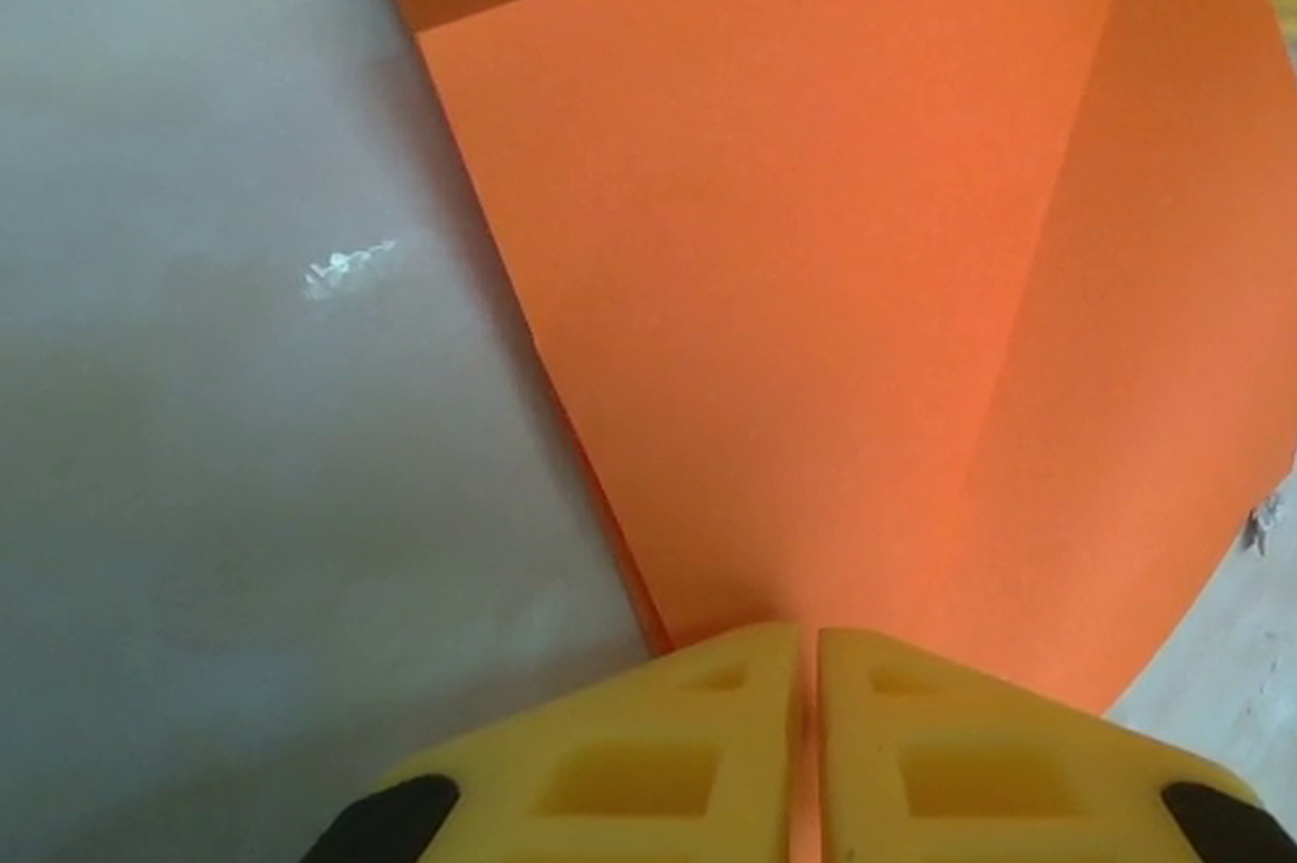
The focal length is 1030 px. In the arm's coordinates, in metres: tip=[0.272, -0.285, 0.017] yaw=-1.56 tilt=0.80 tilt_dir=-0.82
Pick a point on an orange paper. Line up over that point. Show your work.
Orange paper: at (879, 121)
Where the gripper would land: (800, 670)
Error right in the picture ≈ 0.008 m
Error up in the picture ≈ 0.051 m
Picture right, in the arm's axes = (cos(yaw), sin(yaw)) = (cos(-1.56), sin(-1.56)) = (0.011, -1.000)
Picture up, in the arm's axes = (-sin(yaw), cos(yaw)) = (1.000, 0.011)
Move = error right × picture right + error up × picture up = 0.008 × (0.011, -1.000) + 0.051 × (1.000, 0.011) = (0.051, -0.007) m
New position = tip + move = (0.272, -0.285) + (0.051, -0.007) = (0.323, -0.292) m
Distance to move = √(0.051² + (-0.007)²) = 0.051 m
Lined up before moving (within 0.02 m)? 0.051 ≥ 0.02, so no
